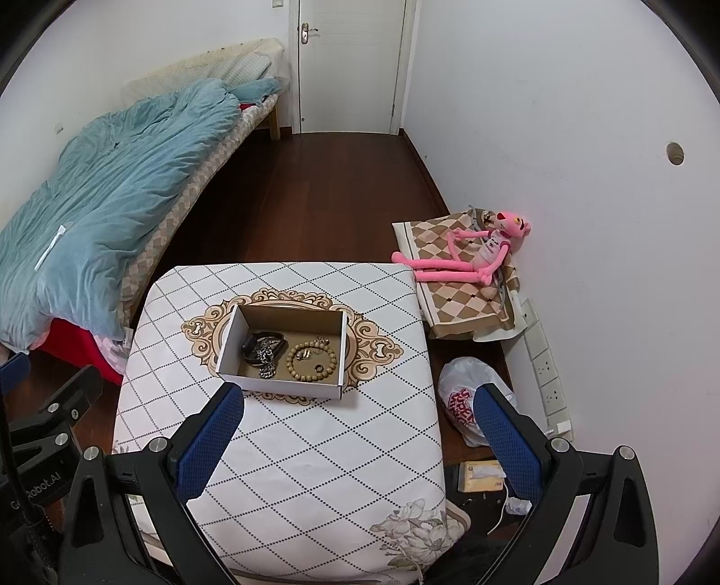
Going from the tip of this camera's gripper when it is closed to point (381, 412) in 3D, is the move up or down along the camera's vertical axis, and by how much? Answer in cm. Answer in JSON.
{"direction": "down", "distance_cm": 12.8}

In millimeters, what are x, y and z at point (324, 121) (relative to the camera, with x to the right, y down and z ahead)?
(-290, -1586, 2002)

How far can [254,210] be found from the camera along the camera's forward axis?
4.571ft

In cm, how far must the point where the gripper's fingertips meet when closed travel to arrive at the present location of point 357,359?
32.9

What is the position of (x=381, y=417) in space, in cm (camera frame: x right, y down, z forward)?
(3.6, 17.0, 40.1)

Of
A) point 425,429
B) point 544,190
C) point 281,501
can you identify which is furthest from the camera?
point 544,190

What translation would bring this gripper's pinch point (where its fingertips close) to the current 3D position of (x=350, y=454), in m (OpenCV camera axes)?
(-0.012, 0.181, 0.235)

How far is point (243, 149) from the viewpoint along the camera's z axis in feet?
6.199

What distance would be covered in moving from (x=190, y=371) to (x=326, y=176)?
1535 millimetres

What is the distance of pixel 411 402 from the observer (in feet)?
1.362

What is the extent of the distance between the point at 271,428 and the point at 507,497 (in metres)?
0.762

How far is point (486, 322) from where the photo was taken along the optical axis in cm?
77.7

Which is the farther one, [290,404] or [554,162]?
[554,162]

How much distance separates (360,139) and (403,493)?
7.836 feet

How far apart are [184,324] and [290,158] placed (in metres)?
1.736

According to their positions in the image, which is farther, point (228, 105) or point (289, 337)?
point (228, 105)

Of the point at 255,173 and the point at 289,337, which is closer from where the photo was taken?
the point at 289,337

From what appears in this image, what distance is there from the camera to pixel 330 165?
172.3cm

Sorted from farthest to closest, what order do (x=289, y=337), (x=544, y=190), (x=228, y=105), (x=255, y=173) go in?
(x=255, y=173), (x=228, y=105), (x=544, y=190), (x=289, y=337)

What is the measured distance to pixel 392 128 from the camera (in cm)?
207.8

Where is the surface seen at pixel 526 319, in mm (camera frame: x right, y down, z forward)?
(517, 42, 739)

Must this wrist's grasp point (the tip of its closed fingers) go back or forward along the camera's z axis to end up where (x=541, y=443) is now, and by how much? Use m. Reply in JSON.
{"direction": "back", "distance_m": 0.063}

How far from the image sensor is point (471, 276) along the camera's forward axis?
0.852 metres

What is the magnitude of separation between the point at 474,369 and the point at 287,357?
606 mm

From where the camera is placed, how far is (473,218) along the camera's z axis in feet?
3.119

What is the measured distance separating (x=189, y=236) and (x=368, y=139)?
164.7 centimetres

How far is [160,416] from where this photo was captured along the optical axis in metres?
0.359
